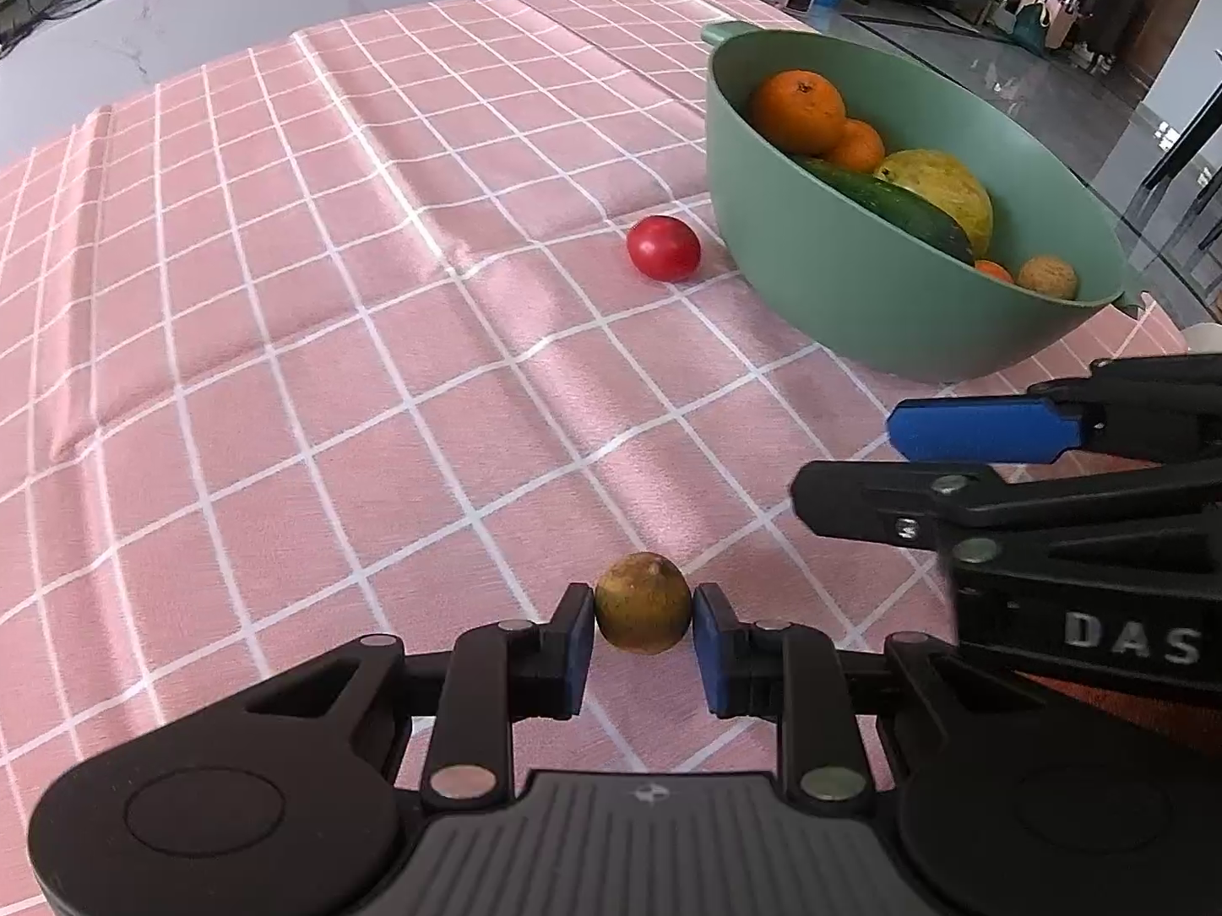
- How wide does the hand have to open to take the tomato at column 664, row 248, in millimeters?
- 30 mm.
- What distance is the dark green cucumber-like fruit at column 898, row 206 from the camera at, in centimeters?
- 18.2 cm.
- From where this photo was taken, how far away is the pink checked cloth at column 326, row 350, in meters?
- 0.204 m.
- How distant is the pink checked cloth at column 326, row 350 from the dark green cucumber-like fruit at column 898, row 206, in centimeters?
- 20.3 cm.
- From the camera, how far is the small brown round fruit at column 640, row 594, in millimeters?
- 142 mm.
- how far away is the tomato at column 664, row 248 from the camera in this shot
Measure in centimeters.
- 23.7 cm.
